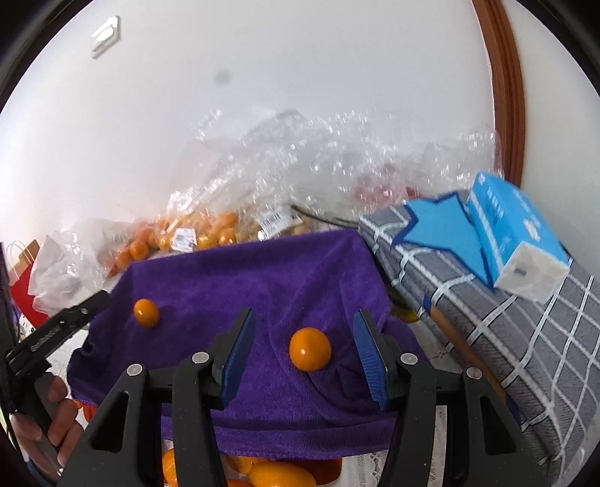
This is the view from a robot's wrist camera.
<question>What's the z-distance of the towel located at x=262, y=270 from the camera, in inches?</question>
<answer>about 10.3 in</answer>
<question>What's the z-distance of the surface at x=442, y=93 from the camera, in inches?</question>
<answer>about 11.4 in</answer>
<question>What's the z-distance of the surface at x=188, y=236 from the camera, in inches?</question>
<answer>about 13.0 in</answer>
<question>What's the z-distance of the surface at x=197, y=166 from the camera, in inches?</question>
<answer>about 14.1 in</answer>
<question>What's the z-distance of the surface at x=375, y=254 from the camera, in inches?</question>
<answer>about 8.9 in</answer>
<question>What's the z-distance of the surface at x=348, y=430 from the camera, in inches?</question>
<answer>about 3.8 in</answer>
